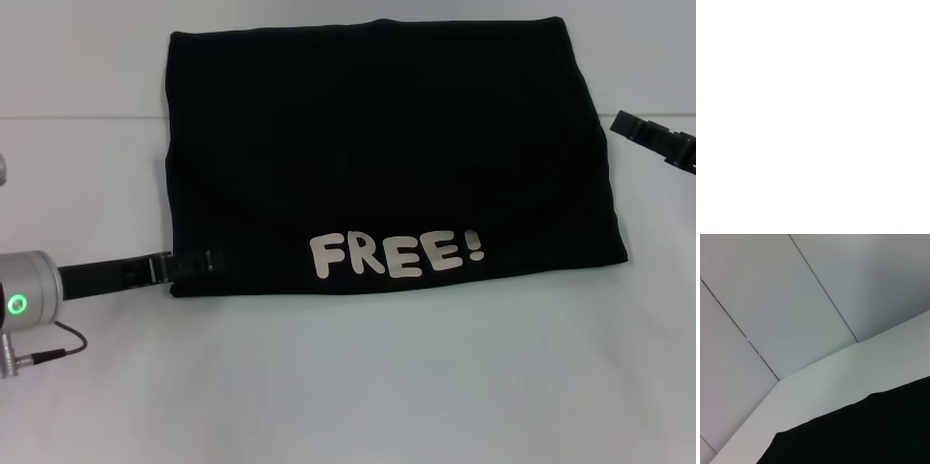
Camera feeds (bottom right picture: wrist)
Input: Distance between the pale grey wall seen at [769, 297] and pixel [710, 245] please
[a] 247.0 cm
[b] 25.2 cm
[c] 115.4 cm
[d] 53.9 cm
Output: [b] 25.2 cm
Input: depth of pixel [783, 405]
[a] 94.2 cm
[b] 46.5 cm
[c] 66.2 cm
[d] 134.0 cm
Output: [a] 94.2 cm
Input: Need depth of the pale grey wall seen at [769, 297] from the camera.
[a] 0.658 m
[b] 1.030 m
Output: [b] 1.030 m
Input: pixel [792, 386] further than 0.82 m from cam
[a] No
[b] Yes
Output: [b] Yes
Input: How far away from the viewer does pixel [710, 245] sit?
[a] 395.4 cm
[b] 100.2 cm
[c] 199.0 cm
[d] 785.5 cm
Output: [b] 100.2 cm
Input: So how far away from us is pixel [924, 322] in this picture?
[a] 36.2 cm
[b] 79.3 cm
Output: [b] 79.3 cm
